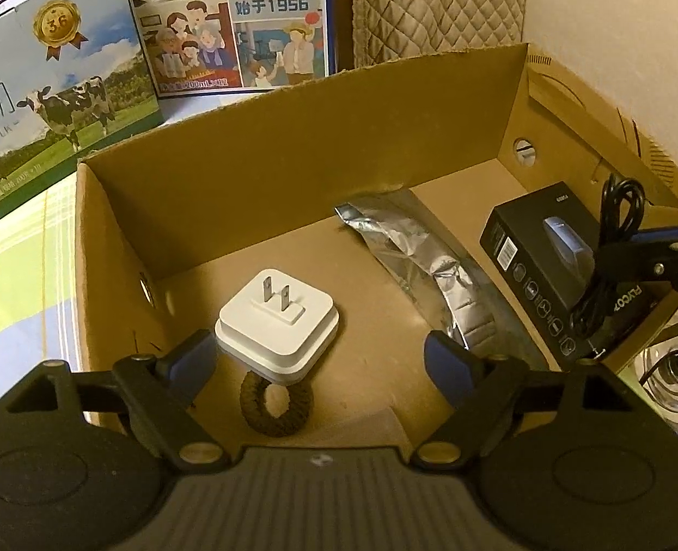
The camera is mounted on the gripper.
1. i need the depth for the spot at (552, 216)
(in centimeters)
26.7
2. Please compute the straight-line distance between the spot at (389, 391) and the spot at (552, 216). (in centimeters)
17.0
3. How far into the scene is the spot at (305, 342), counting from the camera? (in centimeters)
23.0
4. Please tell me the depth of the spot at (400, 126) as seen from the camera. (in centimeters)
27.4
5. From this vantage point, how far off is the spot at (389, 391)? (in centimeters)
25.0
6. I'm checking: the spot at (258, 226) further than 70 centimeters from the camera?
No.
